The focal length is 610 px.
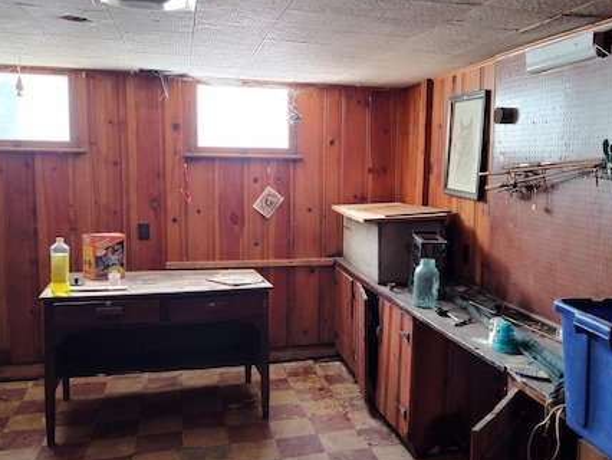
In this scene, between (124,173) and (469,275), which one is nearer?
(469,275)

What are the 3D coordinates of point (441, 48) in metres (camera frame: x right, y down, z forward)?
(0.67, -0.89, 2.96)

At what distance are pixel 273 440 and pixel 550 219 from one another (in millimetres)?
1853

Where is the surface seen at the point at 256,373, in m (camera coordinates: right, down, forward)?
(-0.34, 1.01, 4.34)

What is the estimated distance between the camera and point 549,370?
2.07 metres

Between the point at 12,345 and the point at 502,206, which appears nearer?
the point at 502,206

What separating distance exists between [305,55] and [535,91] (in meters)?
1.22

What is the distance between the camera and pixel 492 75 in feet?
10.5

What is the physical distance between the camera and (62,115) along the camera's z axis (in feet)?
13.8

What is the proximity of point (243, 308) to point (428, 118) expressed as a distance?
5.74 feet

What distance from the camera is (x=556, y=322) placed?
2.62m

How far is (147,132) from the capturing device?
4.29 meters

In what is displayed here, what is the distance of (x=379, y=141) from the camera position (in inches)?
180

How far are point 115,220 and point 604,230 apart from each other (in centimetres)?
318

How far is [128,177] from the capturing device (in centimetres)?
429

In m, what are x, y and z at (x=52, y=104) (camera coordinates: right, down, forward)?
(-1.67, -0.83, 4.20)

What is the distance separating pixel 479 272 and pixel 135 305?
6.22 ft

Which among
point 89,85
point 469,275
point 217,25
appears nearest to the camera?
point 217,25

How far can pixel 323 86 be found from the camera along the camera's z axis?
4.45 metres

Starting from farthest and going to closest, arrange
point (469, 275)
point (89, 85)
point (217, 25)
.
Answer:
point (89, 85), point (469, 275), point (217, 25)

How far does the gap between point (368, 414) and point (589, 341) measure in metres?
2.24

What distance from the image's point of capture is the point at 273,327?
4610mm

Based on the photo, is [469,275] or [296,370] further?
[296,370]
